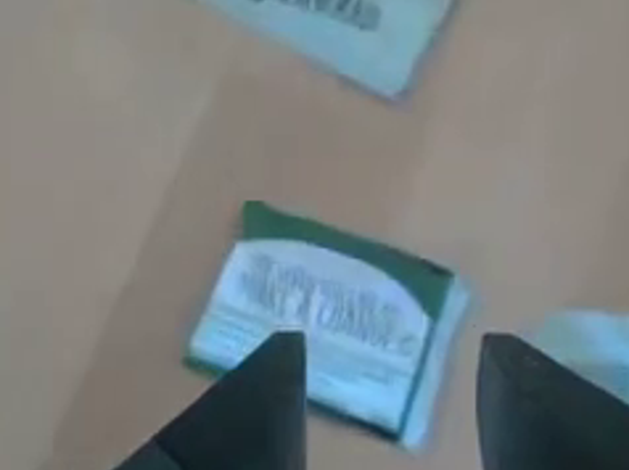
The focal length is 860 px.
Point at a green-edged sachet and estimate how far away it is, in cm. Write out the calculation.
Position in the image: (329, 315)
Edges: (218, 279), (445, 365)
Span in pixels = sqrt((445 - 218)^2 + (365 - 279)^2) = 243 px
Actual span: about 5.2 cm
Distance = focal length * actual span / span in pixels = 860 * 5.2 / 243 = 18.4 cm
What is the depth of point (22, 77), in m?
0.193
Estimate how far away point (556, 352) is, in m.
0.185
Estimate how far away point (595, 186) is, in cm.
19.6
